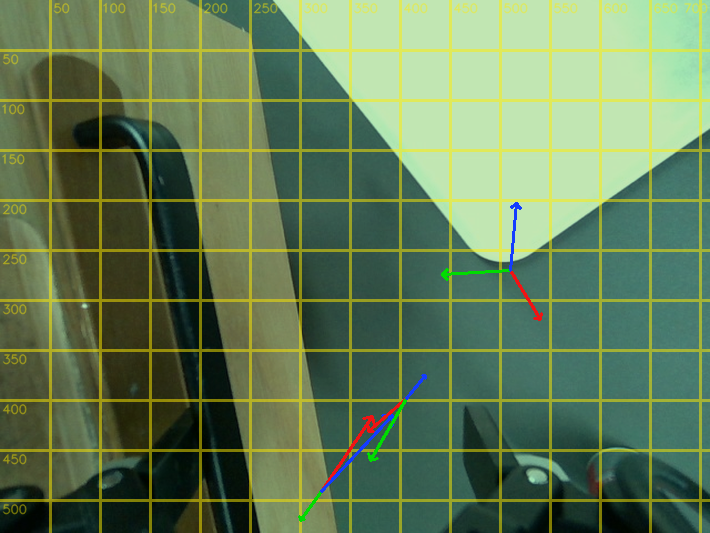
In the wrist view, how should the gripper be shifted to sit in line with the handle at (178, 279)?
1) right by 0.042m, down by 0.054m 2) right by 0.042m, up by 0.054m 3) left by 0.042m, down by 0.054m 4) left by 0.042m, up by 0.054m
4

